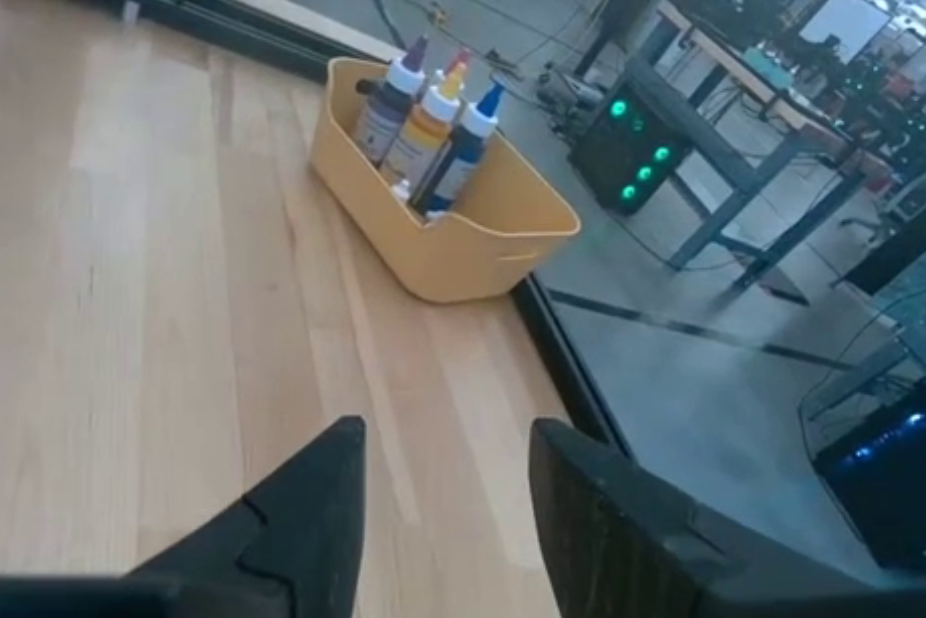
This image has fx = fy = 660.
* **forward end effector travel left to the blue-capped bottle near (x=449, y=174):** 17.4 inches
